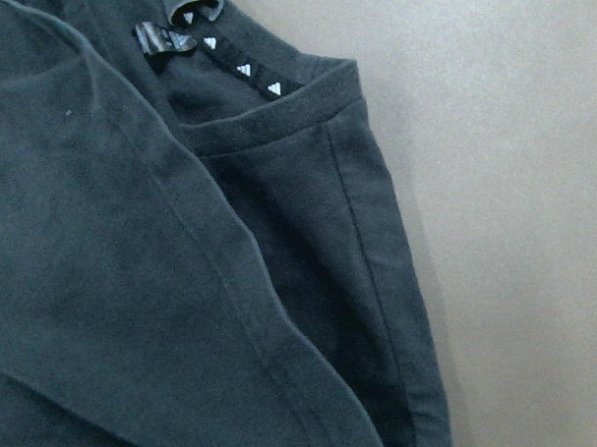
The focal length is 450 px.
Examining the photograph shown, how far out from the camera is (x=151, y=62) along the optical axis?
0.23 m

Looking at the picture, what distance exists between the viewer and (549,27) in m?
0.19

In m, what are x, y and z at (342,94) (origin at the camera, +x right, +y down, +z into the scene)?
(0.019, -0.056, 0.197)

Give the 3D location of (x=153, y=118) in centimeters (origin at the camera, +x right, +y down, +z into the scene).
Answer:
(-6.4, -4.6, 20.0)

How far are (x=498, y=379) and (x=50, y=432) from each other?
0.593 feet

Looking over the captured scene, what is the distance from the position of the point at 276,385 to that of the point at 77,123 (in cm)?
15.3

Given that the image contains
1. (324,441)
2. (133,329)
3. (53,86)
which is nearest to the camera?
(324,441)

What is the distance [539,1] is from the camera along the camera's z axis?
19.5 cm

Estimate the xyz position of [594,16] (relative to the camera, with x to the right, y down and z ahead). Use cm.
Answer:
(12.4, -8.7, 18.8)

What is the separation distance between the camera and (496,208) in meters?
0.19

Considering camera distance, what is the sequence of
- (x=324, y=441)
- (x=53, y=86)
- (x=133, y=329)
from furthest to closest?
(x=53, y=86) > (x=133, y=329) > (x=324, y=441)

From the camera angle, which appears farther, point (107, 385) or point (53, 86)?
point (53, 86)

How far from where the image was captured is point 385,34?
8.06 inches

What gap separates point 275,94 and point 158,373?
5.23 inches

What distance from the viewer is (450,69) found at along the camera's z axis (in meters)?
0.20

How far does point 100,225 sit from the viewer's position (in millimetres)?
203

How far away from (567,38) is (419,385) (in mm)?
156

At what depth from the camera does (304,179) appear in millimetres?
199

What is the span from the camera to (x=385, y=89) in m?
0.20

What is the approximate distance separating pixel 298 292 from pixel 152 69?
131mm

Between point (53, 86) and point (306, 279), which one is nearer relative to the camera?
point (306, 279)

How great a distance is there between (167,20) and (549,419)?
243 mm
